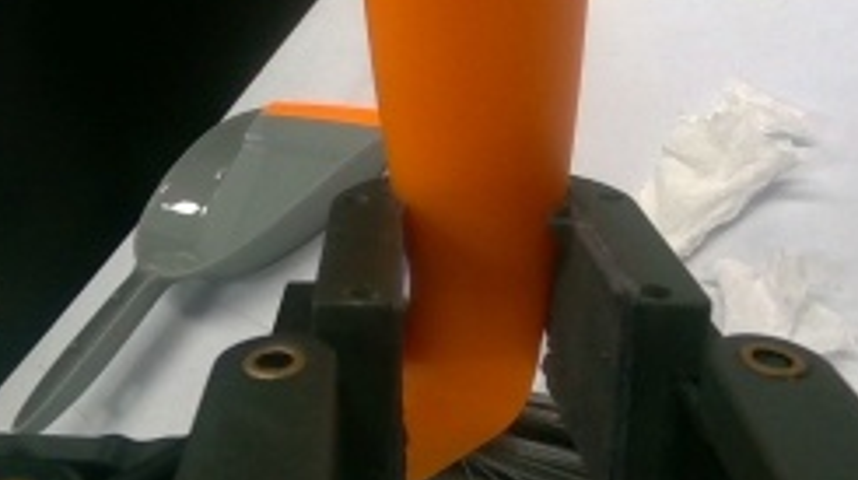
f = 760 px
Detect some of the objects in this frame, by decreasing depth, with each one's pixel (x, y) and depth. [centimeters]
crumpled white tissue: [712, 166], 26.3 cm
crumpled white tissue: [782, 296], 22.4 cm

